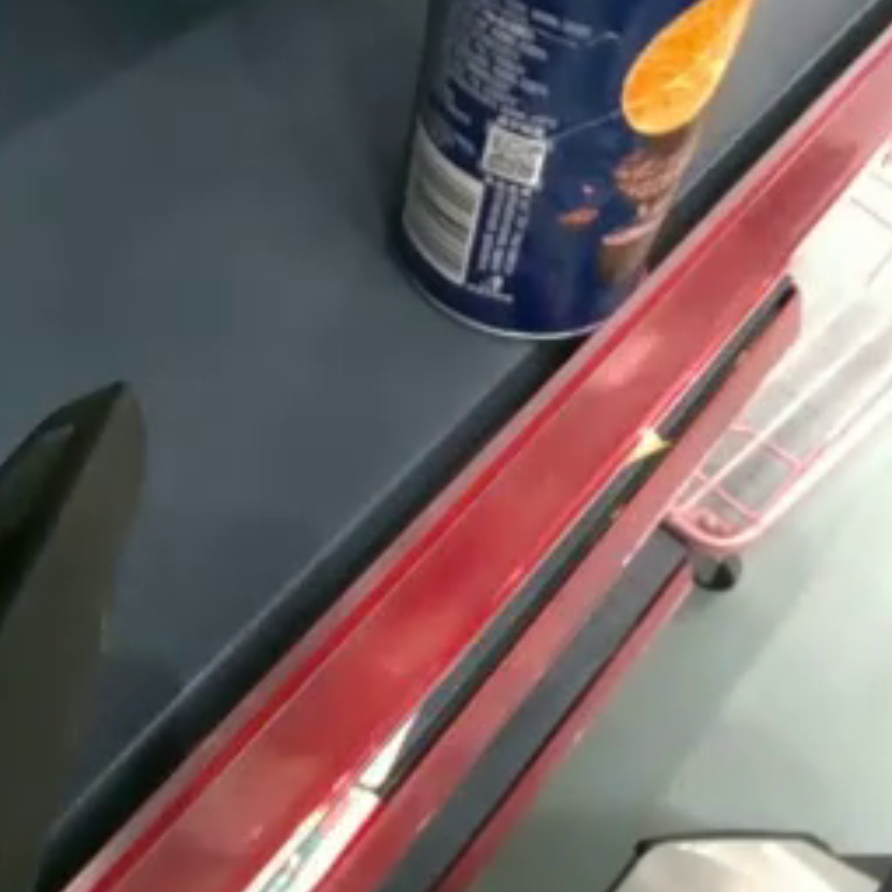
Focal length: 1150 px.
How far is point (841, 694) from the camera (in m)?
1.382
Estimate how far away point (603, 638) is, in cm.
117.3
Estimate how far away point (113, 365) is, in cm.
25.7
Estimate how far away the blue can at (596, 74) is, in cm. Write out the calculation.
Real span ≈ 6.0 cm
Edge pixels: (426, 49), (717, 93)
Apparent span = sqrt((717 - 426)^2 + (93 - 49)^2) = 294 px
Depth = focal length * real span / apparent span = 1150 * 6.0 / 294 = 23.5 cm
